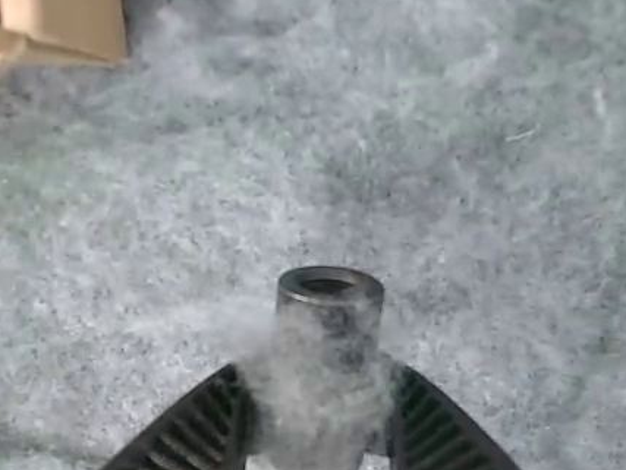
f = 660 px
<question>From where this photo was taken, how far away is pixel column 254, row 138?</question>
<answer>About 5.6 in.</answer>
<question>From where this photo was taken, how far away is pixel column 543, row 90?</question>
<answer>About 5.2 in.</answer>
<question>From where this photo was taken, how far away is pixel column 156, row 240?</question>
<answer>About 5.8 in.</answer>
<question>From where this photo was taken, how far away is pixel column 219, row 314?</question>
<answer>About 5.8 in.</answer>
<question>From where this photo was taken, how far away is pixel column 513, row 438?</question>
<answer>About 5.6 in.</answer>
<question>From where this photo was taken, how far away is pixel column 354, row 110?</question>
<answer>About 5.4 in.</answer>
